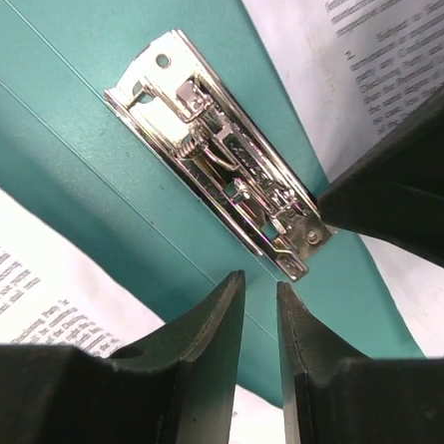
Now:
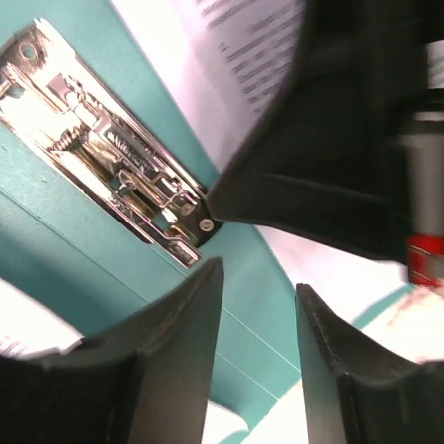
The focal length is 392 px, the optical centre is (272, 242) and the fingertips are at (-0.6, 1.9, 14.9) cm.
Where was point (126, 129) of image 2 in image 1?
[245, 138]
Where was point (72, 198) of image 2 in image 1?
[185, 203]
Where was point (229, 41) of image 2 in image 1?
[356, 50]
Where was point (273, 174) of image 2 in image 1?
[406, 186]
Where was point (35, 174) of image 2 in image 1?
[154, 180]
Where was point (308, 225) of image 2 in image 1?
[434, 247]
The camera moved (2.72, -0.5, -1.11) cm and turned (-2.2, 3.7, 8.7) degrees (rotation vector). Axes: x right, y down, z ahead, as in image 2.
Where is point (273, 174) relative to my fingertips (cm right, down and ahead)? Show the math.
Match in image 1: (406, 186)
Lens distortion: small
Without the rotation = (406, 186) rotated by (2.2, -3.7, -8.7) degrees = (368, 154)
Disparity in x = 368 − 273 = 95 px
Pixels from centre = 368 − 272 = 96 px
Depth = (focal length × move right − pixels from centre × move ahead) / disparity = (392 × 2.72 − 96 × (-1.11)) / 95 = (1066.24 − (-106.56)) / 95 = 1172.8 / 95 = 12.3 cm
Right of the camera = (x − centre x) × depth / focal length = (273 − 272) × 12.3 / 392 = 0.0 cm
Down from the camera = (y − centre y) × depth / focal length = (174 − 242) × 12.3 / 392 = -2.1 cm
Offset = (right, down, depth) − fingertips = (0.0, -2.1, 12.3) − (-0.6, 1.9, 14.9) = (0.6, -4.0, -2.6) cm
If I closed now, would that point be between the fingertips? no
